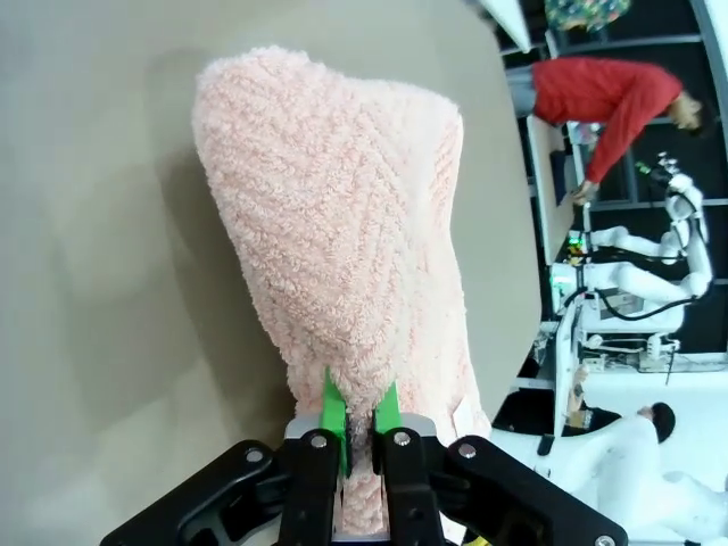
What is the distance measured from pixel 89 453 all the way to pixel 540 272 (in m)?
1.70

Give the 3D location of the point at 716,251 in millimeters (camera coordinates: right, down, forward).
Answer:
(3636, -284, 3119)

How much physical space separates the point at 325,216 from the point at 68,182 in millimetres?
100

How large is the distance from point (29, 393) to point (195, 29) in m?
0.18

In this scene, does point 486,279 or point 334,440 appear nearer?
point 334,440

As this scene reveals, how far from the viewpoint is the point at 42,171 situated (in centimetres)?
11.5

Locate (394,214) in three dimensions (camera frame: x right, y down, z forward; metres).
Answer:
(0.011, -0.023, 0.145)

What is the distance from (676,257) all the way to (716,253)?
2325 mm

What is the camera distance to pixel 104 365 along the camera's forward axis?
13.5 cm

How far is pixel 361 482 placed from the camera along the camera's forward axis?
14.2 cm

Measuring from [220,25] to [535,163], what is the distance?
146.2cm

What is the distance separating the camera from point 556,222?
1712 mm

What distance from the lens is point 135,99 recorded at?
0.15 metres

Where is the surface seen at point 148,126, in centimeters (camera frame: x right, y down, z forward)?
(-9.2, -6.5, 15.2)

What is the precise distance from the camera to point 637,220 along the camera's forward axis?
345.5 cm

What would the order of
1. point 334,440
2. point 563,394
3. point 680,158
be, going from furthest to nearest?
point 680,158 > point 563,394 > point 334,440

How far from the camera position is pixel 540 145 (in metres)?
1.50

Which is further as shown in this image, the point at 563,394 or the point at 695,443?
the point at 695,443

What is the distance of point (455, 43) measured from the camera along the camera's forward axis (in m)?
0.47

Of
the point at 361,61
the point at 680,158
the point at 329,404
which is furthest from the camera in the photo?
the point at 680,158

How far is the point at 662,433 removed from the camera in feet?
5.65

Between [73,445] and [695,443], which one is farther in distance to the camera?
[695,443]

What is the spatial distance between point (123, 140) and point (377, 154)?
0.340 feet
